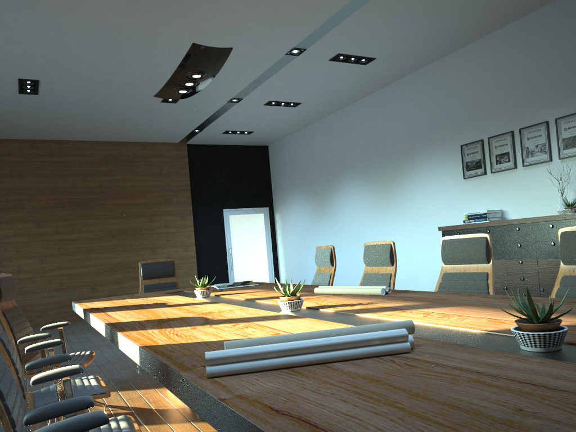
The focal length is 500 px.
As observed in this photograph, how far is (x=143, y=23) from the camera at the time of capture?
5451mm

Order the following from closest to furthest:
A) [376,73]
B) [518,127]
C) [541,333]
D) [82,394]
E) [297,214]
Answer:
[541,333], [82,394], [518,127], [376,73], [297,214]

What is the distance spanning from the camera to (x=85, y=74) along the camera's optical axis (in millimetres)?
6784

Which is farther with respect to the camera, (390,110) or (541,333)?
(390,110)

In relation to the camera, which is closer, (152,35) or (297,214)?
(152,35)

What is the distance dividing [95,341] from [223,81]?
4307 mm

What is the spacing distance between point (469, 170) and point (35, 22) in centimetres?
564

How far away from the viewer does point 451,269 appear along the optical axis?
3.56m

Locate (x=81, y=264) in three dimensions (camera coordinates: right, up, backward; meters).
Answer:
(-4.24, -0.53, -10.25)

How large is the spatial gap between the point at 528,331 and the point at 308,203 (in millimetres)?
9640

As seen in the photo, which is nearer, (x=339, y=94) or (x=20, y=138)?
(x=339, y=94)

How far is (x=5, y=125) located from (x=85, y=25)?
4.49 meters

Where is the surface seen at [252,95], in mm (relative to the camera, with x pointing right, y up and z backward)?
(-599, 2399, -8353)

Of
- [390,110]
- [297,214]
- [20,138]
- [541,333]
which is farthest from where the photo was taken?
[297,214]

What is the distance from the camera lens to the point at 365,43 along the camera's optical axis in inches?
257

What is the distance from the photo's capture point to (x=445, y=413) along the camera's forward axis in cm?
96

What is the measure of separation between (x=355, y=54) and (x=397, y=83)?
1552 mm

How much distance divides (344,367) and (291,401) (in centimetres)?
30

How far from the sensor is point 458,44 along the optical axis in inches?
270

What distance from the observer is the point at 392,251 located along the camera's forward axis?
399 centimetres

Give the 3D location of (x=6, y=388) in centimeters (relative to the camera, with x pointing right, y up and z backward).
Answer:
(-102, -54, -180)

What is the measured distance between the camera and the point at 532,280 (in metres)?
5.44

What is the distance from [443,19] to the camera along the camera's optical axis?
6.01m
